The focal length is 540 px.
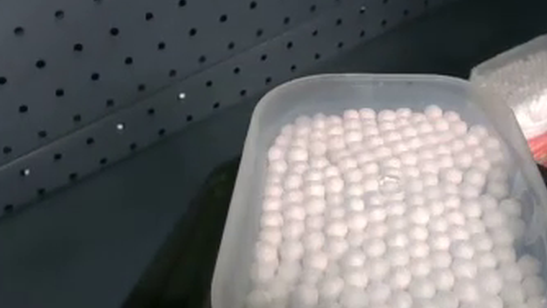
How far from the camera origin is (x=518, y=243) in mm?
100

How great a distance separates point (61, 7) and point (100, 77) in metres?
0.06

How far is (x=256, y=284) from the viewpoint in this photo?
99 mm

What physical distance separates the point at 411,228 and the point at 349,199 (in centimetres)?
1.5

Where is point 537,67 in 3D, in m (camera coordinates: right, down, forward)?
(0.171, -0.056, 0.335)

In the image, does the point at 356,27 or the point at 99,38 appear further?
the point at 356,27

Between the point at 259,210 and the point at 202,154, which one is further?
the point at 202,154

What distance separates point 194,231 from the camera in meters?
0.11

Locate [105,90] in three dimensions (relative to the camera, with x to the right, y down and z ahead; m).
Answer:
(-0.115, -0.043, 0.399)

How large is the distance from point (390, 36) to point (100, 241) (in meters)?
0.30

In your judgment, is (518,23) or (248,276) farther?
(518,23)

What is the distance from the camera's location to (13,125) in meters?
0.38

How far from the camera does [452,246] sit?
0.10 metres

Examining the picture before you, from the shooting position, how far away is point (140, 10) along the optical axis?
0.37m

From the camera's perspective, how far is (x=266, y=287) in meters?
0.10

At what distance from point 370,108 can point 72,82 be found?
0.961 ft

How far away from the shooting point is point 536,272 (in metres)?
0.09
